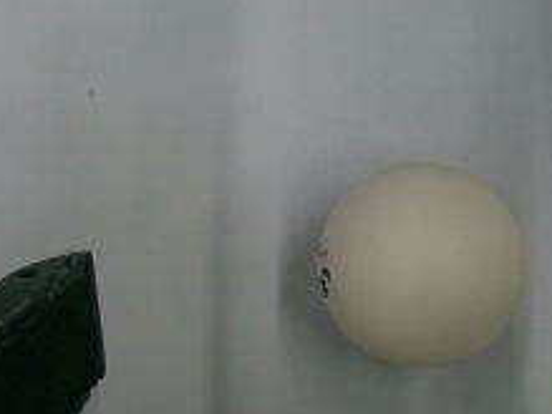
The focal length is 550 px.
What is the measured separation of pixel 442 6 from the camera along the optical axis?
133 millimetres

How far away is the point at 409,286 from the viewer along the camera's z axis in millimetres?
92

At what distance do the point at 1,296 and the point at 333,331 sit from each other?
3.07 inches

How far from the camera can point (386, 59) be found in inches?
5.26

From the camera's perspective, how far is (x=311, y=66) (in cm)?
13.6

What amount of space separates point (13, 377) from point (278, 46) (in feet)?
0.320

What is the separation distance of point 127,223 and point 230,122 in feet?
0.117

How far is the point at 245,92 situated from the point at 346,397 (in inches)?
3.08

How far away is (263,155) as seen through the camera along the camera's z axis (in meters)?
0.135

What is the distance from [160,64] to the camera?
0.460 ft

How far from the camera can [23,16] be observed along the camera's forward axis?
0.145 m

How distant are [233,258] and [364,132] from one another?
44 mm

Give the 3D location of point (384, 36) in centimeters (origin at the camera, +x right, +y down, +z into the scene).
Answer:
(2.7, -4.1, 13.4)

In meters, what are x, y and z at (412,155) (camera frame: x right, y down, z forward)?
(0.033, -0.012, 0.131)

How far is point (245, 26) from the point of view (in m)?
0.138

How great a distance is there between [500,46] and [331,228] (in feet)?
0.219

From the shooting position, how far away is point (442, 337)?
9.6 cm

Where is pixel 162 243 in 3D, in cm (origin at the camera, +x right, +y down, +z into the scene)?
(-2.8, 0.9, 13.7)
